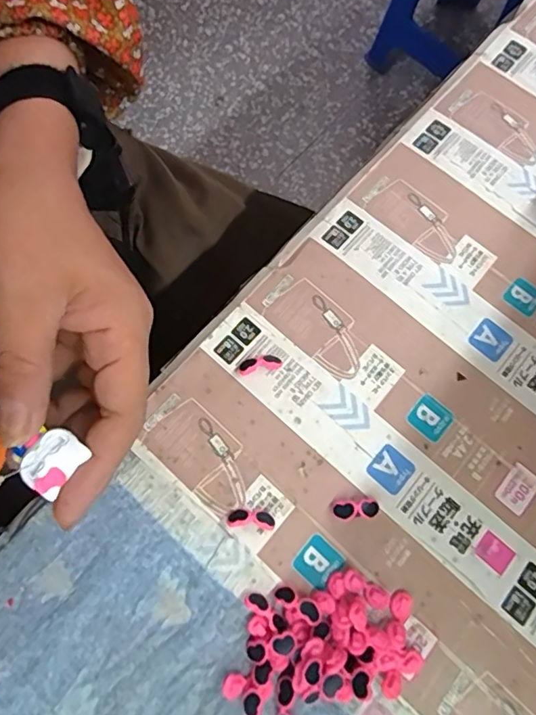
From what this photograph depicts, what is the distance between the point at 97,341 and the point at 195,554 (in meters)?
0.119

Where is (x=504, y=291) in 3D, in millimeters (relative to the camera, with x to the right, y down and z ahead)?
(141, -41, 327)

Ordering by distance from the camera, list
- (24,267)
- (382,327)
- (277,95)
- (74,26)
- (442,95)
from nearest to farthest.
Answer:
(24,267), (74,26), (382,327), (442,95), (277,95)

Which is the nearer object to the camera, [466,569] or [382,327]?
[466,569]

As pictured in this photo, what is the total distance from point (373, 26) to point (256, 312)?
1.351 meters

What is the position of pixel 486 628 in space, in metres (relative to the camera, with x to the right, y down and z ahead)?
(0.104, 0.129, 0.279)

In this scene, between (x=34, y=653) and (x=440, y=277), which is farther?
(x=440, y=277)

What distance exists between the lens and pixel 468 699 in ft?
0.888

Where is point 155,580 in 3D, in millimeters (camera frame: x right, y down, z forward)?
(-55, 107, 271)

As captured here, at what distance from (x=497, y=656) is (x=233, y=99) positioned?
1.236m

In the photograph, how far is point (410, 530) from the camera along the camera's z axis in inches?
11.29

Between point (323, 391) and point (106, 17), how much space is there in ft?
0.768

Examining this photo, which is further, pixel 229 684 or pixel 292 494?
pixel 292 494

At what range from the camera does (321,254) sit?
323mm

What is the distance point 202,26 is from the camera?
128.8 centimetres

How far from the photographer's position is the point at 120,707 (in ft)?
0.840

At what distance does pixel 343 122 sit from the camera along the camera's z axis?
4.022 feet

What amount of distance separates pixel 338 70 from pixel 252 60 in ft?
0.702

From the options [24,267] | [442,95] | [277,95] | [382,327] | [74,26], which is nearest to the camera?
[24,267]

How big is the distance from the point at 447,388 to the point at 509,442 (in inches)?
1.64

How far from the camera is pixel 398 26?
1.148 meters

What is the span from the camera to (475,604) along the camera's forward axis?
281mm

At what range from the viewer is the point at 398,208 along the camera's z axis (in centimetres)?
33.8
